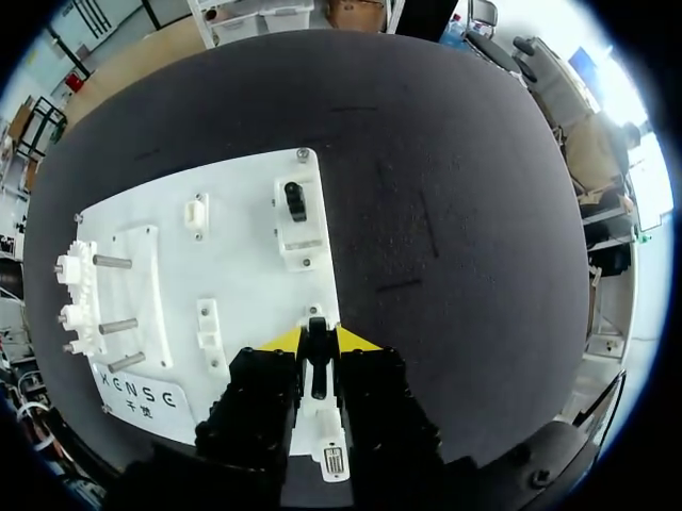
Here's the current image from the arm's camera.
<question>does the spot at (451, 263) exceed 80 mm in distance from the camera</question>
<answer>Yes.</answer>
<question>Can you tell me which is farther away, the spot at (458, 177) or the spot at (299, 181)?</question>
<answer>The spot at (458, 177), by depth.</answer>
<question>Depth to the spot at (245, 336), please.</question>
<answer>Approximately 143 mm.</answer>
<question>Measure how far the spot at (451, 263) and the spot at (386, 69) are from each other.</question>
<answer>About 222 mm.</answer>
<question>If I drew a straight line from the spot at (176, 336) to the spot at (299, 181), how long would it be?</question>
<answer>It comes to 151 mm.</answer>
